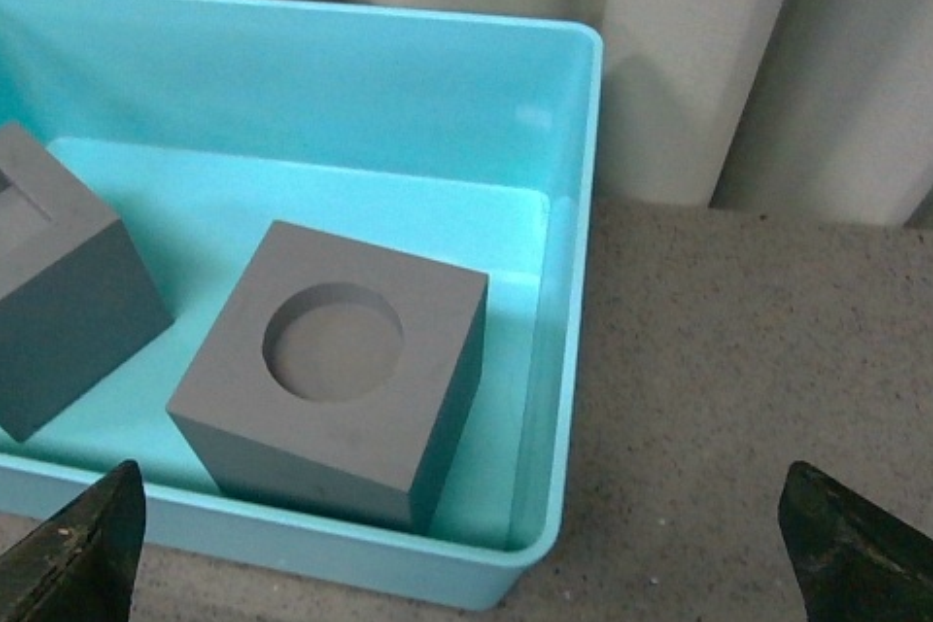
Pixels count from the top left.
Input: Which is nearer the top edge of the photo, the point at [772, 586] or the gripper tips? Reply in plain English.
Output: The gripper tips are closer to the top edge than the point at [772, 586].
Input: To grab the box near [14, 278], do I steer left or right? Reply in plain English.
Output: To grasp the box near [14, 278], the jaws have to slide left.
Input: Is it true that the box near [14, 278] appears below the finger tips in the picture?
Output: No.
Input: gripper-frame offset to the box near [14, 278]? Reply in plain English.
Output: In the end effector's own frame, reaching the box near [14, 278] takes a move of 0.153 m to the left, 0.071 m down and 0.191 m forward.
